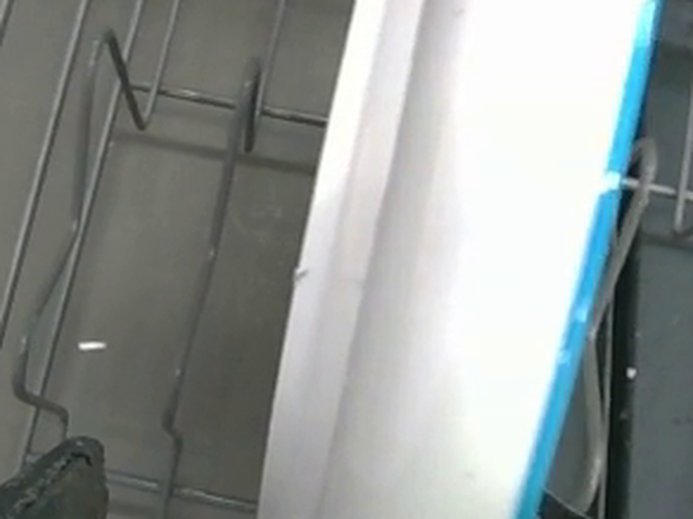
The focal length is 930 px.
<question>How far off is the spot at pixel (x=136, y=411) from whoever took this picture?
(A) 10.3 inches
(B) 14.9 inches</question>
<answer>A</answer>
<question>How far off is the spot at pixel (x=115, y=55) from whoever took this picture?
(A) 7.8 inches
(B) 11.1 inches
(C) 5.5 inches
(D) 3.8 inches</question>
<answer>B</answer>
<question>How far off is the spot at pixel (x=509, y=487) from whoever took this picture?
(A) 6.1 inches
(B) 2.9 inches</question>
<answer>B</answer>
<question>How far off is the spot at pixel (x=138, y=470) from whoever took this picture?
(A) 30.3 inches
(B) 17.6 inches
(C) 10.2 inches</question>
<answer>C</answer>
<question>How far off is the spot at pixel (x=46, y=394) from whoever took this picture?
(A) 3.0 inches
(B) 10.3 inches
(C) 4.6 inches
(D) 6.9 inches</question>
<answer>B</answer>
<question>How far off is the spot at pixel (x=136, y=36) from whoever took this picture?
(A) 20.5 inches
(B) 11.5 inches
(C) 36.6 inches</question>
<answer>B</answer>
